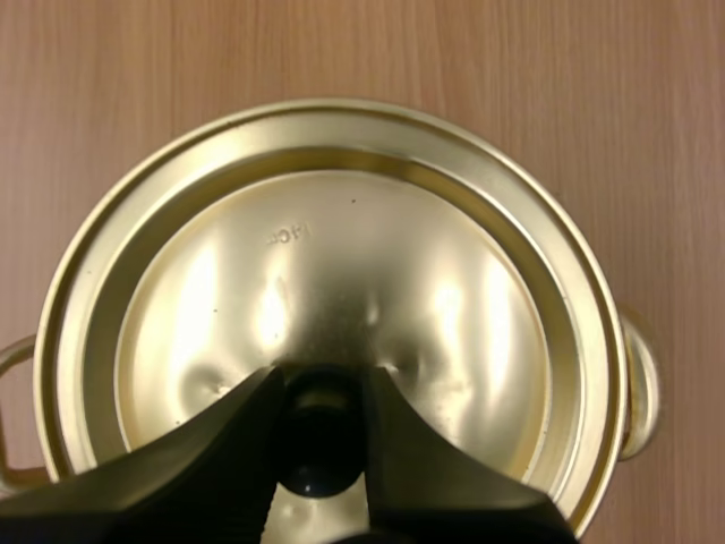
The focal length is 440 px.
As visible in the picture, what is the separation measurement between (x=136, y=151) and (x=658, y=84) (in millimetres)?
265

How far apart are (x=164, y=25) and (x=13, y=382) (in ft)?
0.66

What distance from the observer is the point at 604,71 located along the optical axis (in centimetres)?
21.4

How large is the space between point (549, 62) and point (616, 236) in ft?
0.30

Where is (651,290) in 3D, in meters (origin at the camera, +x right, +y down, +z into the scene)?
(0.139, 0.010, 0.216)

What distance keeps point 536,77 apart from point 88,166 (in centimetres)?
23.4

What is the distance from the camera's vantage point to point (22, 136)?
230 millimetres

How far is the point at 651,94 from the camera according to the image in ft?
0.70

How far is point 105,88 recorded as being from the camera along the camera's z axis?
22.8cm

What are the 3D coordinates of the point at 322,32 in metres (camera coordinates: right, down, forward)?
(-0.024, -0.121, 0.221)

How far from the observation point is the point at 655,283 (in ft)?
0.71

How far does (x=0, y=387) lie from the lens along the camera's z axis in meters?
0.23

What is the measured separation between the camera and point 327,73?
22.1 cm

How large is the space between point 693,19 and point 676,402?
0.19 meters

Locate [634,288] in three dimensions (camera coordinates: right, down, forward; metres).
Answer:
(0.131, 0.009, 0.216)

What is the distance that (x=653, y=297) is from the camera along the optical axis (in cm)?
21.6

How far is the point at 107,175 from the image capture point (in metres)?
0.23

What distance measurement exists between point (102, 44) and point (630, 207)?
282 millimetres
